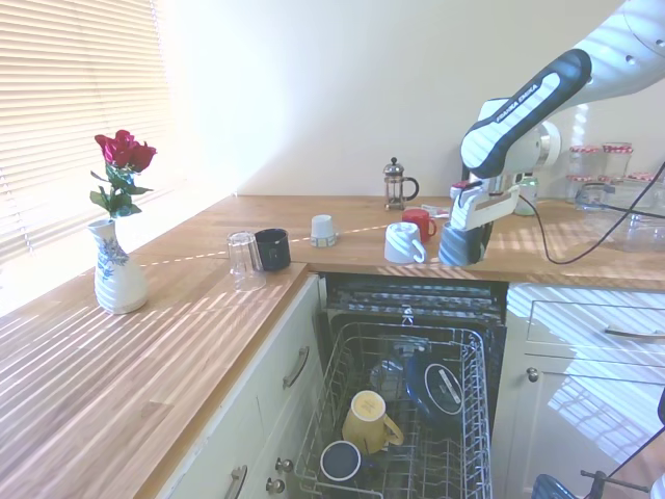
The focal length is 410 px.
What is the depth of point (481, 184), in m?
0.842
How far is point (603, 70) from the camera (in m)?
0.540
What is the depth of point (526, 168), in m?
0.733
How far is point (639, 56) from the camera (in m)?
0.512
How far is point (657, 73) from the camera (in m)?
0.524
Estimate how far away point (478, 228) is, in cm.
89.7
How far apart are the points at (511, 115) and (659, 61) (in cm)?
18.4
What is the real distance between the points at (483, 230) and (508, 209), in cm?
8.4
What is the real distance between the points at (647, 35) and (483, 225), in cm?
45.7
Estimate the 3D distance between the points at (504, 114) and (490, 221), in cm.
30.9
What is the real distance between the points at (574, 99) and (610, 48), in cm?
7.0
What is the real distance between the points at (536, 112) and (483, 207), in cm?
28.0
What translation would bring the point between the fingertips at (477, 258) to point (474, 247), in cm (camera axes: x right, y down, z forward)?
-1.2, -2.4, -1.5
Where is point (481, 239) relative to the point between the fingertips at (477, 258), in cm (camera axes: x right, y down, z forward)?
-0.4, -4.2, -3.8
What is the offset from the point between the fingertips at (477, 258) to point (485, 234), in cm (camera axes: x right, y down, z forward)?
0.6, -5.4, -3.4
